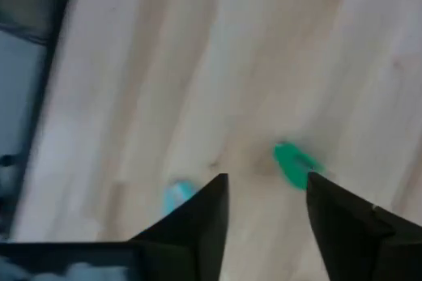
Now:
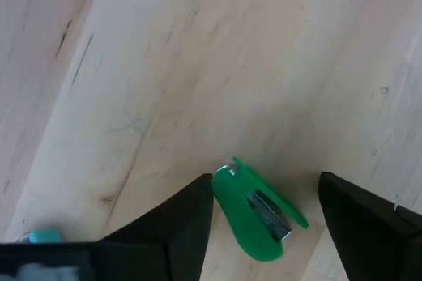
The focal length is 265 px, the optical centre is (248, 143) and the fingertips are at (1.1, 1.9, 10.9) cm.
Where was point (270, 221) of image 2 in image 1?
[304, 169]
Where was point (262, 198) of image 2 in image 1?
[301, 156]
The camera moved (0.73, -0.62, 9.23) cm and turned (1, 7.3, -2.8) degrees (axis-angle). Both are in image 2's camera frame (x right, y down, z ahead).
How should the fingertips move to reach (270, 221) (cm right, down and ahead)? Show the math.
Same point in image 1: (304, 169)
Lens distortion: small
With the camera's turn undone = (304, 169) rotated by (-1, -7.3, 2.8) degrees = (268, 175)
Shift in y = 175 - 221 = -46 px
Pixels from centre = 175 - 143 = 32 px
Depth = (focal length * move down - pixels from centre * move ahead) / shift = (265 * (-0.62) - 32 * 9.23) / (-46) = (-164.3 - 295.36) / (-46) = -459.66 / (-46) = 10.0 cm
Right of the camera = (x - centre x) * depth / focal length = (270 - 248) * 10.0 / 265 = 0.8 cm
Down from the camera = (y - centre y) * depth / focal length = (221 - 143) * 10.0 / 265 = 2.9 cm
From the fingertips = (right, down, depth) - fingertips = (0.8, 2.9, 10.0) - (1.1, 1.9, 10.9) = (-0.3, 1.0, -0.9) cm
Between the fingers? yes
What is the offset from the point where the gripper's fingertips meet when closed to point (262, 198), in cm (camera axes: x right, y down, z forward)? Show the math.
Same point in image 1: (301, 156)
Lens distortion: small
With the camera's turn undone = (301, 156) rotated by (-1, -7.3, 2.8) degrees = (266, 162)
Shift in y = 162 - 198 = -36 px
Pixels from centre = 162 - 143 = 19 px
Depth = (focal length * move down - pixels from centre * move ahead) / shift = (265 * (-0.62) - 19 * 9.23) / (-36) = (-164.3 - 175.37) / (-36) = -339.67 / (-36) = 9.4 cm
Right of the camera = (x - centre x) * depth / focal length = (262 - 248) * 9.4 / 265 = 0.5 cm
Down from the camera = (y - centre y) * depth / focal length = (198 - 143) * 9.4 / 265 = 2.0 cm
From the fingertips = (right, down, depth) - fingertips = (0.5, 2.0, 9.4) - (1.1, 1.9, 10.9) = (-0.6, 0.1, -1.5) cm
Between the fingers? yes
